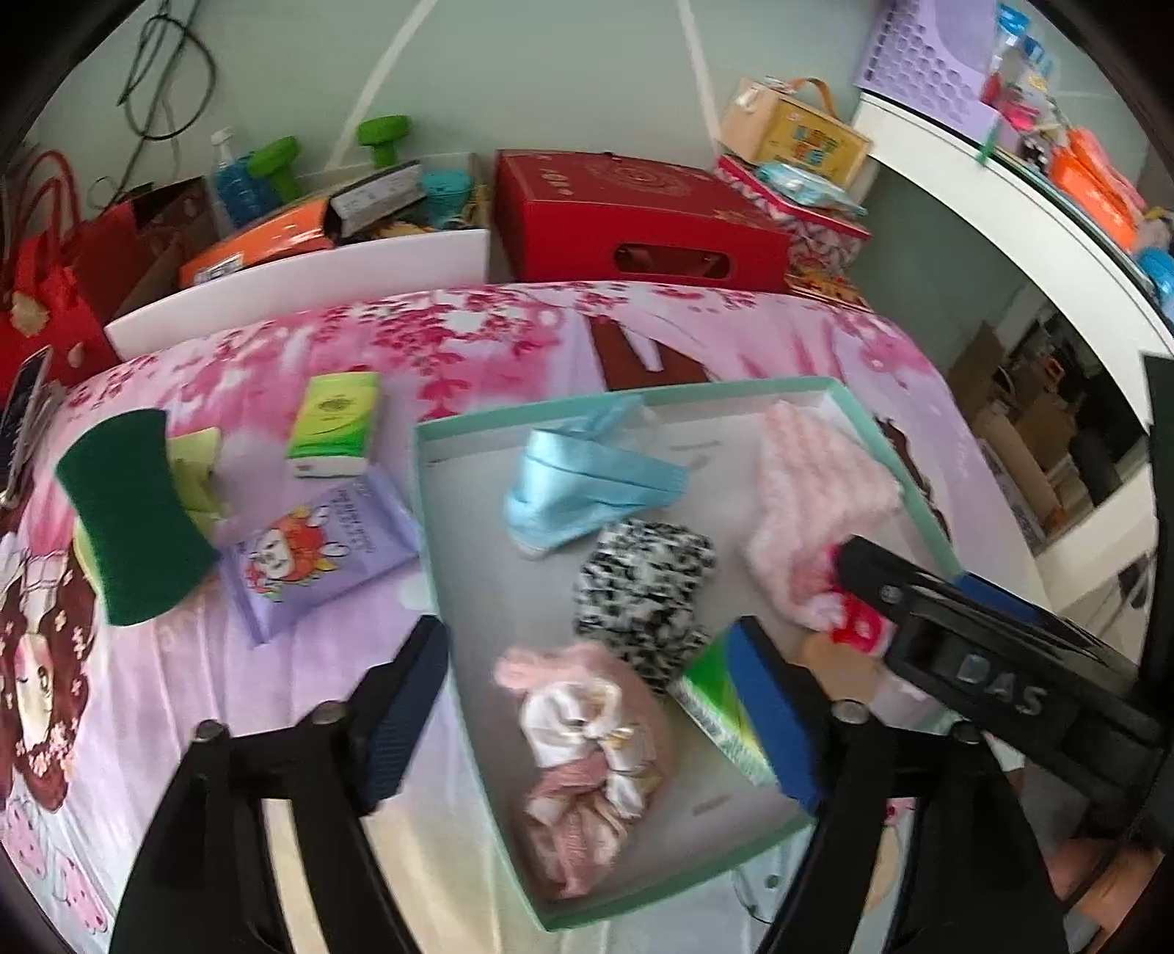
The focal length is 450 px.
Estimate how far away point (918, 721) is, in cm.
18.4
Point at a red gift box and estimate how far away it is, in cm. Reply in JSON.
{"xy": [630, 219], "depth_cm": 38.5}
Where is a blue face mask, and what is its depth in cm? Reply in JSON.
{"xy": [579, 483], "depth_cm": 16.8}
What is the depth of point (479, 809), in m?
0.148
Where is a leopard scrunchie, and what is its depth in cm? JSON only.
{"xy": [646, 579], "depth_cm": 16.6}
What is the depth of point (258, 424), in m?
0.227
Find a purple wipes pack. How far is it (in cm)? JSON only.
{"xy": [316, 551], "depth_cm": 17.7}
